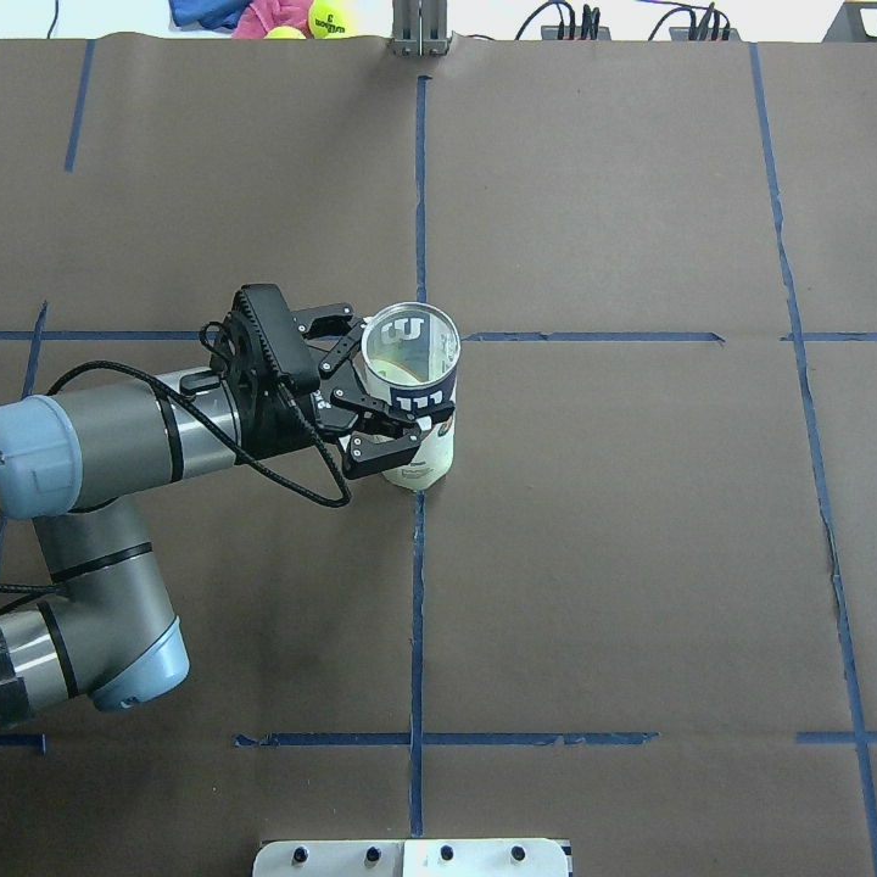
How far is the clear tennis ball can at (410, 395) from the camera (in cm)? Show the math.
Endpoints: (366, 395), (453, 395)
True span ≈ 7.0 cm
Span in pixels = 453 - 366 = 87 px
Focal length ≈ 850 px
Distance from the camera = focal length × true span / span in pixels = 850 × 7.0 / 87 = 68.4 cm
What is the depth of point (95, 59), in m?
1.022
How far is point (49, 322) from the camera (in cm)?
89.8
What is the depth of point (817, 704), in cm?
76.8
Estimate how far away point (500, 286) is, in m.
0.925
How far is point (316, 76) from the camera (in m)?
1.023
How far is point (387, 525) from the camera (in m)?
0.824
